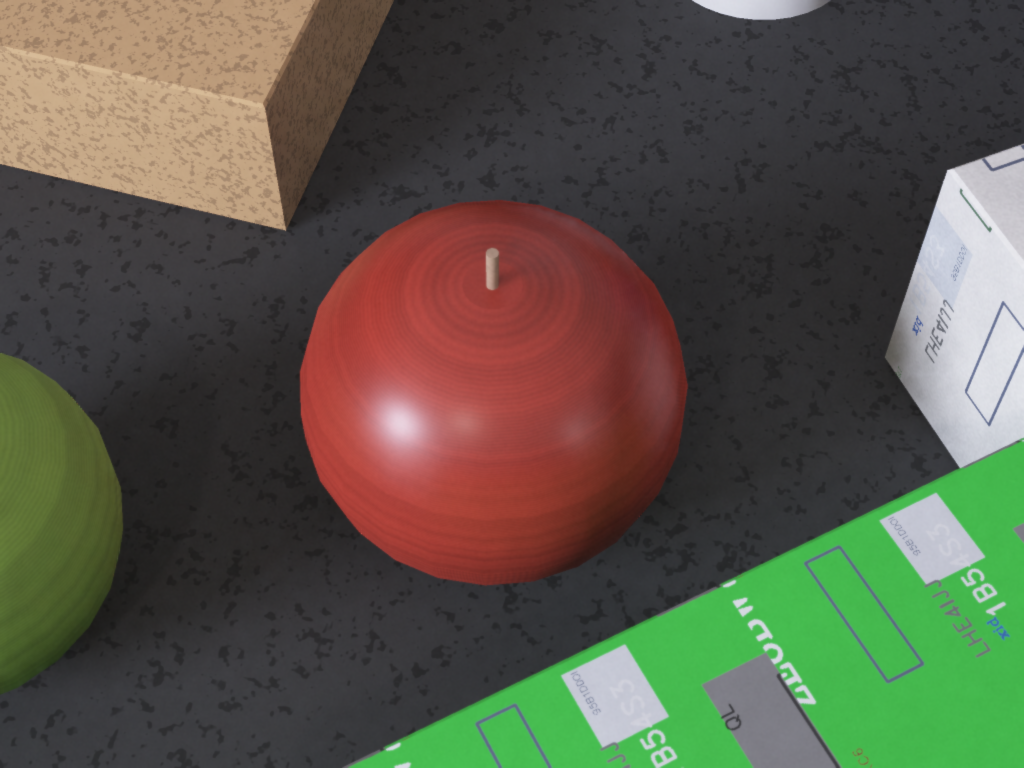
nearer the camera, the spot at (487, 412) or the spot at (289, 51): The spot at (487, 412).
the spot at (141, 187) or the spot at (497, 497) farther away: The spot at (141, 187).
3D dist the spot at (18, 424) to the spot at (982, 174): 20.7 centimeters.
dist the spot at (289, 51) to the spot at (141, 187): 6.1 centimeters.
estimated depth of the spot at (982, 174): 35.6 centimeters.
the spot at (18, 424) camera range: 32.8 centimeters.
the spot at (524, 670) depth estimate: 36.9 centimeters.
